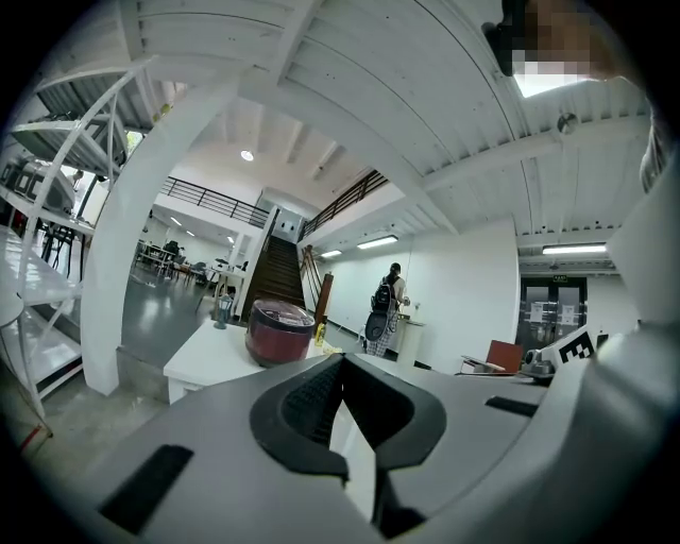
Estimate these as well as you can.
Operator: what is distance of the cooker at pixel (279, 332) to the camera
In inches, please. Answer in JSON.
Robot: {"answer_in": 20.0}
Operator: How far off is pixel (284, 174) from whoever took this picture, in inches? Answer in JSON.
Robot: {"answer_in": 259.3}
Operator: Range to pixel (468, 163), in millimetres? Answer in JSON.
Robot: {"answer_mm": 1271}
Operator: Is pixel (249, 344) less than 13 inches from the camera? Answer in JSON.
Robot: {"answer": false}
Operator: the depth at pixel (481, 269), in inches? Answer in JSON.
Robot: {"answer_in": 77.9}
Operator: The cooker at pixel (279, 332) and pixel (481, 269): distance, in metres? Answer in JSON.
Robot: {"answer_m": 2.804}
